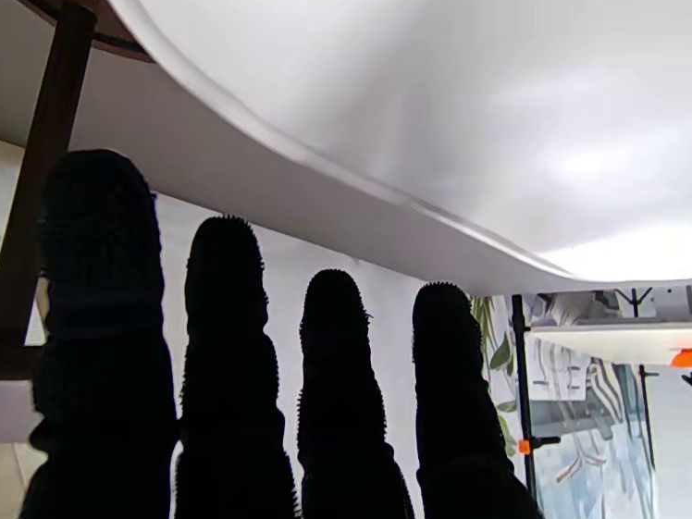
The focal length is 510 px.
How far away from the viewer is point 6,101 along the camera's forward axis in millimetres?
294

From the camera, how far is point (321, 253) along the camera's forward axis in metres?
0.62

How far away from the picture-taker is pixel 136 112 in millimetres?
308

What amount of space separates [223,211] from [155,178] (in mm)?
89

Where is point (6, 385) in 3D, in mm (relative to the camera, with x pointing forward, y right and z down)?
(169, -117, 44)

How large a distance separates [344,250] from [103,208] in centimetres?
54.8

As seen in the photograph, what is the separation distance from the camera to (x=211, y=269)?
4.68 inches

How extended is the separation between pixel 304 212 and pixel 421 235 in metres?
0.13

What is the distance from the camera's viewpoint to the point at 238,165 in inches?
14.96

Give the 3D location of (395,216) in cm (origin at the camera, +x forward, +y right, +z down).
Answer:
(48.1, 4.6, -4.1)

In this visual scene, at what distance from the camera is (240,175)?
0.40 metres

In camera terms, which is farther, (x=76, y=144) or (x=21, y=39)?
(x=76, y=144)

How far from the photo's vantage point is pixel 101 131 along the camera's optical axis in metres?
0.34

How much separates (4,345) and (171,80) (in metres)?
0.16

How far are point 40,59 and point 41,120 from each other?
8.2cm

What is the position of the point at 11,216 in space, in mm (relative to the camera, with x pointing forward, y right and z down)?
(186, -129, -17)

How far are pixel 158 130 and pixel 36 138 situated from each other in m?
0.14

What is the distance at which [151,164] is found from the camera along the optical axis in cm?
38.9

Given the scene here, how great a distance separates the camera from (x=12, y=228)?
0.19 m
